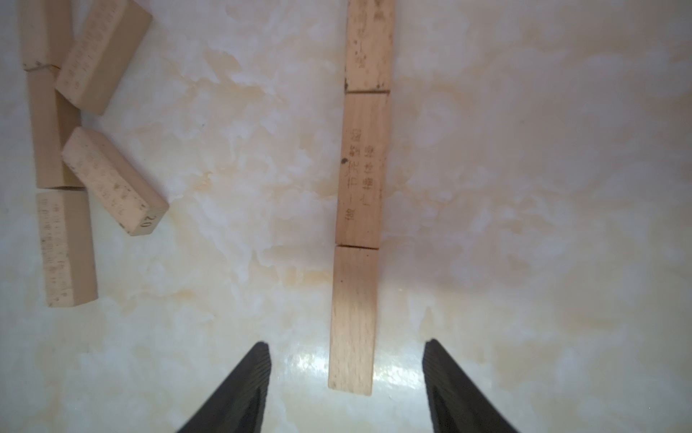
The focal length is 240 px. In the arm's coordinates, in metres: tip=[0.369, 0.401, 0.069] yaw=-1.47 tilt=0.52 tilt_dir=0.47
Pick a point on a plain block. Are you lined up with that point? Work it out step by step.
Plain block: pixel (128, 197)
Spot straight below the gripper: (358, 318)
Gap right in the picture: about -0.149 m
Gap up in the picture: about 0.061 m
Picture right, in the arm's axes = (cos(yaw), sin(yaw)) = (cos(-1.47), sin(-1.47)) = (0.101, -0.995)
Picture up, in the arm's axes = (-sin(yaw), cos(yaw)) = (0.995, 0.101)
Move = gap right * picture right + gap up * picture up = -0.149 * (0.101, -0.995) + 0.061 * (0.995, 0.101) = (0.046, 0.154) m
Target = tip + move = (0.369, 0.401) + (0.046, 0.154) = (0.415, 0.555) m
Length of the move = sqrt(0.046^2 + 0.154^2) = 0.161 m
Lined up (within 0.02 m)? 0.161 >= 0.02, so no
